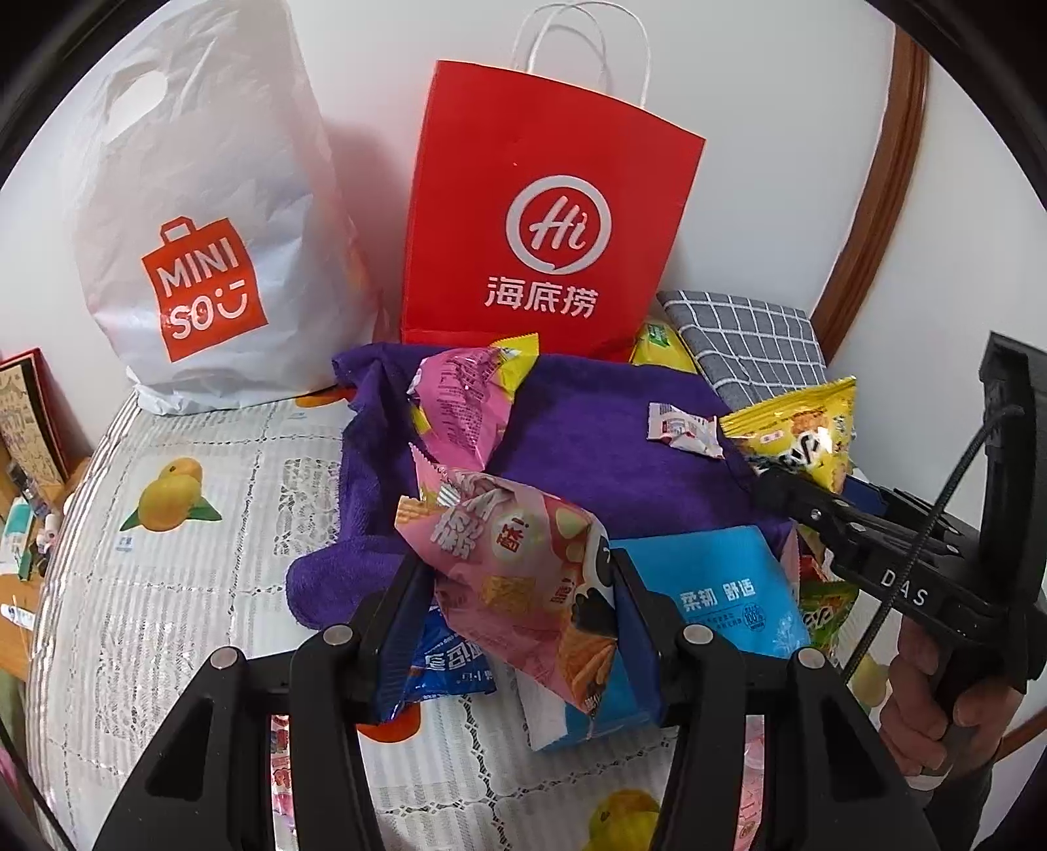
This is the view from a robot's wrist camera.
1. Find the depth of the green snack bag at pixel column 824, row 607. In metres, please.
0.194
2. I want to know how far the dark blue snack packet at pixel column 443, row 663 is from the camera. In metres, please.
0.165
